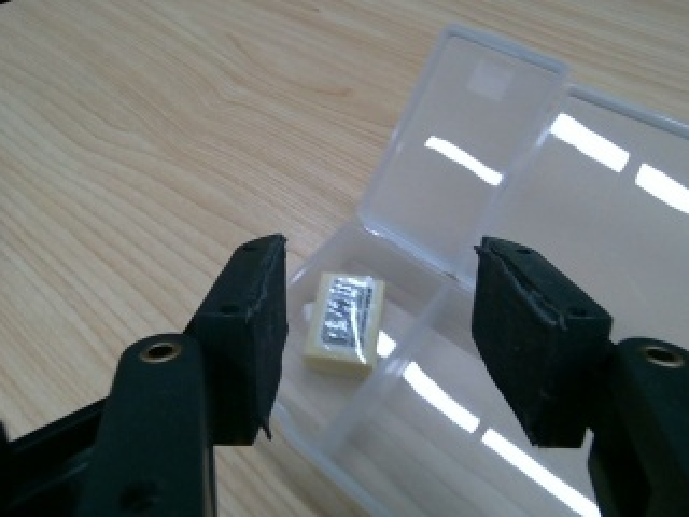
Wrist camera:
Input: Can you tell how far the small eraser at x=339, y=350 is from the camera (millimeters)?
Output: 152 mm.
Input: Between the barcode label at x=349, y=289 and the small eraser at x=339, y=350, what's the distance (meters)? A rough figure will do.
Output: My estimate is 0.02 m.
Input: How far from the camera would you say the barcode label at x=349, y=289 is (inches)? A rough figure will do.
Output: The camera is 6 in from the barcode label at x=349, y=289.
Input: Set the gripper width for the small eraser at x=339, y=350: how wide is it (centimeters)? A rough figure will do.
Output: 2 cm wide.
